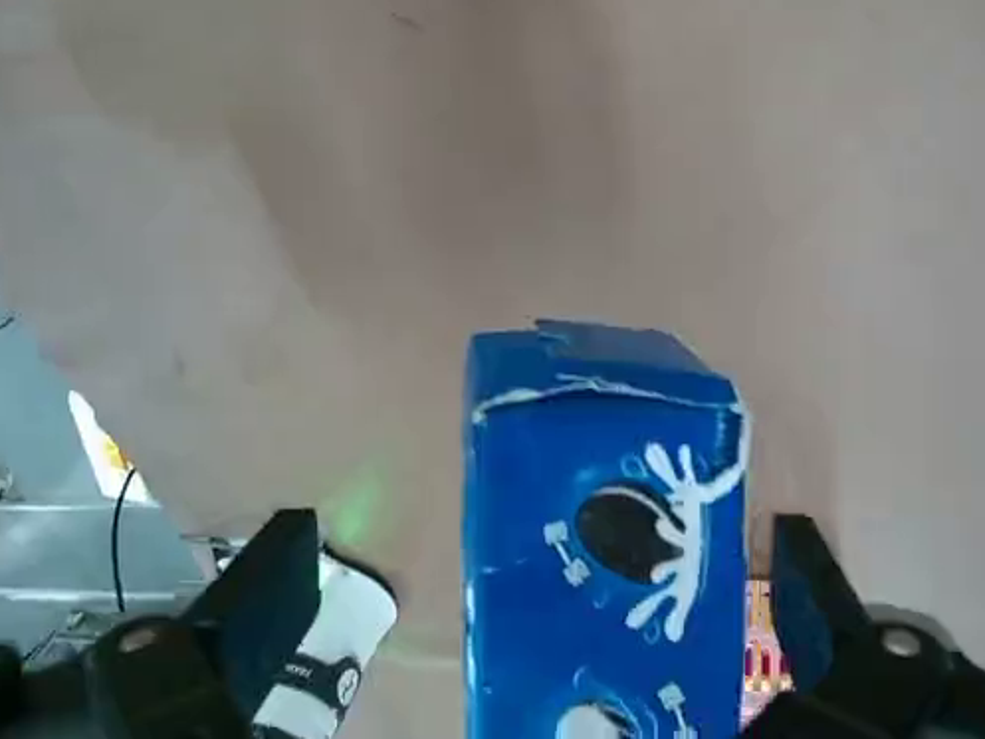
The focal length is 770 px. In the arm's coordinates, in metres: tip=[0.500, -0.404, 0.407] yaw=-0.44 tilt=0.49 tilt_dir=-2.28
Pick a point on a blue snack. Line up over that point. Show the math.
Blue snack: at (603, 531)
Spot straight below the gripper: (549, 523)
Error right in the picture ≈ 0.012 m
Error up in the picture ≈ 0.005 m
Picture right, in the arm's axes = (cos(yaw), sin(yaw)) = (cos(-0.44), sin(-0.44)) = (0.905, -0.426)
Picture up, in the arm's axes = (-sin(yaw), cos(yaw)) = (0.426, 0.905)
Move = error right × picture right + error up × picture up = 0.012 × (0.905, -0.426) + 0.005 × (0.426, 0.905) = (0.013, -0.001) m
Target = tip + move = (0.500, -0.404) + (0.013, -0.001) = (0.513, -0.405) m
Distance to move = √(0.013² + (-0.001)²) = 0.013 m
Lined up to begin with (within 0.02 m)? 0.013 < 0.02, so yes
